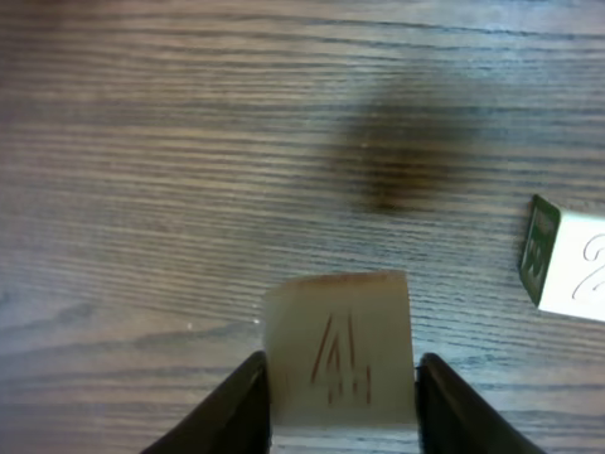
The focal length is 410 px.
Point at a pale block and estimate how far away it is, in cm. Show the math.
Pixel: (337, 336)
Edges: (332, 275), (344, 424)
Span in pixels = √((344 - 332)² + (424 - 275)²) = 149 px
Physical span ≈ 3.2 cm
Depth = focal length × physical span / span in pixels = 410 × 3.2 / 149 = 8.8 cm
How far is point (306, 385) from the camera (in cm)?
8.7
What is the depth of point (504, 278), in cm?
14.8
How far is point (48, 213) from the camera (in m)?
0.183
